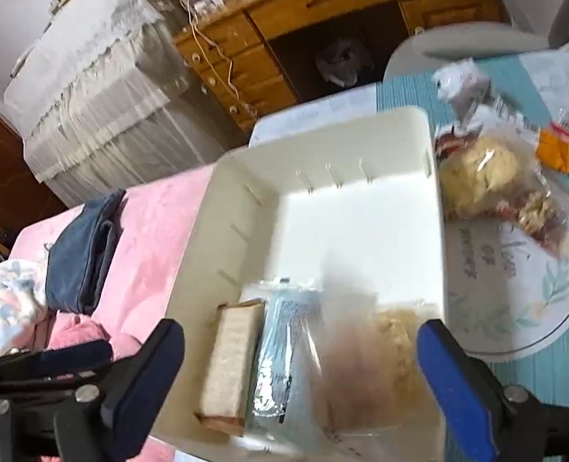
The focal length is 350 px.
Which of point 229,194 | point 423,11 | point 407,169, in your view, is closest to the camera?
point 407,169

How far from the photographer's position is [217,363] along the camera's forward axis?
0.302 metres

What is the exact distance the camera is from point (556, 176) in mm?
263

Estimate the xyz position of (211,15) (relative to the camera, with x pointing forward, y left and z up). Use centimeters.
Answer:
(108.0, 28.2, 80.2)

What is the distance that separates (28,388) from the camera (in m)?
0.104

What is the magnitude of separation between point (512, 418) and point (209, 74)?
55.57 inches

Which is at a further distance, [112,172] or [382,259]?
[112,172]

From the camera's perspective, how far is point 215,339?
32.2 centimetres

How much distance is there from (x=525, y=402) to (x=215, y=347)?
0.948 ft

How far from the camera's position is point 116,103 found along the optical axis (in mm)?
1326

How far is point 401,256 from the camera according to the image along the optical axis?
31.2 centimetres

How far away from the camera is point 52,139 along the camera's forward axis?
5.238 feet

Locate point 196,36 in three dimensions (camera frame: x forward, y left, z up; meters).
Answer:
(1.100, 0.333, 0.721)

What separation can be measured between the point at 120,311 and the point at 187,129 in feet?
3.038

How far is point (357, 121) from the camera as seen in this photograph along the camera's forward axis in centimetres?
31.9

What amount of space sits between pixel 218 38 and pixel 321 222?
104.1 centimetres

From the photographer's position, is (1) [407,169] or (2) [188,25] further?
(2) [188,25]

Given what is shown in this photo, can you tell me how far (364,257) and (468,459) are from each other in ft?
0.698

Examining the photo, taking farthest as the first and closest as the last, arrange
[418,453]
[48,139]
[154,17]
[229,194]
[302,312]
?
1. [48,139]
2. [154,17]
3. [229,194]
4. [302,312]
5. [418,453]

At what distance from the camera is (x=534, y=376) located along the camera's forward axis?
19.6 cm

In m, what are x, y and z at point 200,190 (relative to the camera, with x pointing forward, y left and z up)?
(0.781, 0.197, 0.094)

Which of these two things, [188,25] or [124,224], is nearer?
[124,224]

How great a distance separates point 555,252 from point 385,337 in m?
0.175
